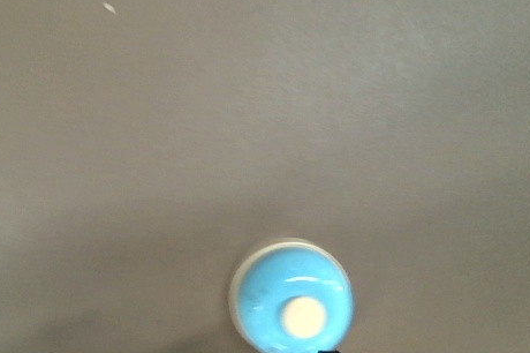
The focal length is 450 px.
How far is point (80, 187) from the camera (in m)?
0.249
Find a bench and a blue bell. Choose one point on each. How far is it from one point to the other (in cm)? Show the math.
Bench: pixel (191, 94), depth ≈ 24.6 cm
Blue bell: pixel (290, 315), depth ≈ 21.5 cm
Difference across the image ≈ 12.4 cm
Depth difference = 24.6 - 21.5 = 3.1 cm
Total distance = sqrt(difference across the image^2 + depth difference^2) = sqrt(12.4^2 + 3.1^2) = 12.8 cm
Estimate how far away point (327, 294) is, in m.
0.218
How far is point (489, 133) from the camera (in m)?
0.248
